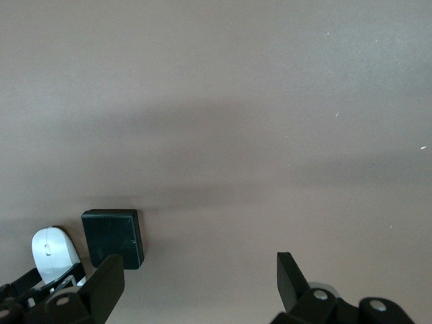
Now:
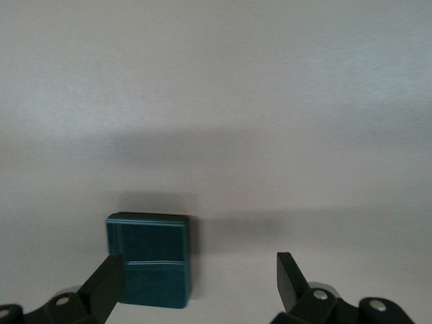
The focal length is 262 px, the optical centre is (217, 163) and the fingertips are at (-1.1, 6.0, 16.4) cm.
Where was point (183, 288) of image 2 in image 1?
[136, 257]
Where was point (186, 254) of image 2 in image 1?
[136, 235]
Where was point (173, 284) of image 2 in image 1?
[130, 254]
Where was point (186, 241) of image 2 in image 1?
[135, 227]
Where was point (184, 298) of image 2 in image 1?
[138, 263]
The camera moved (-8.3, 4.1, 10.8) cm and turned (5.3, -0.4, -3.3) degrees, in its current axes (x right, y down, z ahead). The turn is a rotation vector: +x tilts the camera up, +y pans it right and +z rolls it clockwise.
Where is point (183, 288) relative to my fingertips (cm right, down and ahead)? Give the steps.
In image 1: (136, 257)
Lens distortion: small
Without the rotation = (136, 257) rotated by (-5.3, 0.4, 3.3) degrees = (129, 280)
Parallax in x = 129 - 183 = -54 px
Pixels from centre = 129 - 217 = -88 px
Depth = (focal length * move right - pixels from centre * move ahead) / parallax = (262 * (-8.3) - (-88) * 10.8) / (-54) = (-2174.6 - (-950.4)) / (-54) = -1224.2 / (-54) = 22.7 cm
Right of the camera = (x - centre x) * depth / focal length = (183 - 217) * 22.7 / 262 = -2.9 cm
Down from the camera = (y - centre y) * depth / focal length = (288 - 163) * 22.7 / 262 = 10.8 cm
Offset = (right, down, depth) - fingertips = (-2.9, 10.8, 22.7) - (-1.1, 6.0, 16.4) = (-1.8, 4.8, 6.3) cm
Between the fingers? no
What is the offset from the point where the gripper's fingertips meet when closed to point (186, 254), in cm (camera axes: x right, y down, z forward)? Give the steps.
In image 1: (136, 235)
Lens distortion: small
Without the rotation = (136, 235) rotated by (-5.3, 0.4, 3.3) degrees = (131, 257)
Parallax in x = 131 - 186 = -55 px
Pixels from centre = 131 - 217 = -86 px
Depth = (focal length * move right - pixels from centre * move ahead) / parallax = (262 * (-8.3) - (-86) * 10.8) / (-55) = (-2174.6 - (-928.8)) / (-55) = -1245.8 / (-55) = 22.7 cm
Right of the camera = (x - centre x) * depth / focal length = (186 - 217) * 22.7 / 262 = -2.7 cm
Down from the camera = (y - centre y) * depth / focal length = (254 - 163) * 22.7 / 262 = 7.9 cm
Offset = (right, down, depth) - fingertips = (-2.7, 7.9, 22.7) - (-1.1, 6.0, 16.4) = (-1.6, 1.9, 6.3) cm
Between the fingers? no
